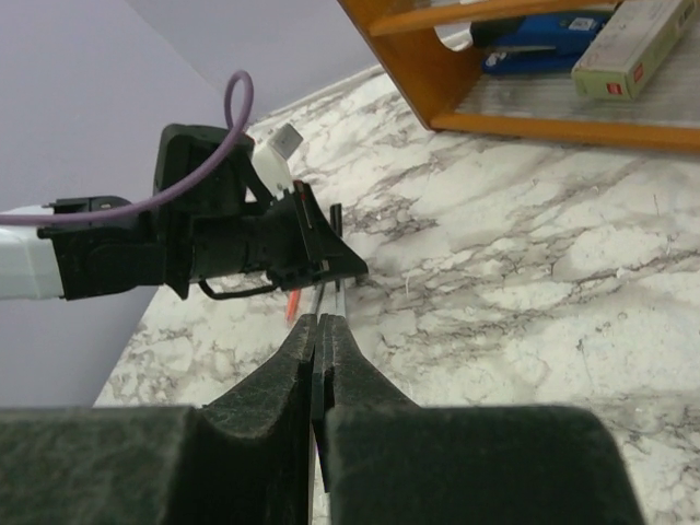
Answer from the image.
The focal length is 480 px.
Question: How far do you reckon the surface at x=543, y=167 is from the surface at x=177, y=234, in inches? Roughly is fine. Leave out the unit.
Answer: 14

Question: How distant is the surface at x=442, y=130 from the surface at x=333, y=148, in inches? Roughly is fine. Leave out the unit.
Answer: 8

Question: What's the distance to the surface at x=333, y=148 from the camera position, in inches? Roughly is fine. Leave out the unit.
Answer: 29

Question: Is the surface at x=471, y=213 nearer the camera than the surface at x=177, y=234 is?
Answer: no

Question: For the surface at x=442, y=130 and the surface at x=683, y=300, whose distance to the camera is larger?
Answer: surface at x=442, y=130

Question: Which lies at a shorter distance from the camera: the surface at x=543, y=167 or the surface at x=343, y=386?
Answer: surface at x=343, y=386

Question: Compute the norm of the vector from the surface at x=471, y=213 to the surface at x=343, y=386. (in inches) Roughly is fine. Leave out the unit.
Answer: 17

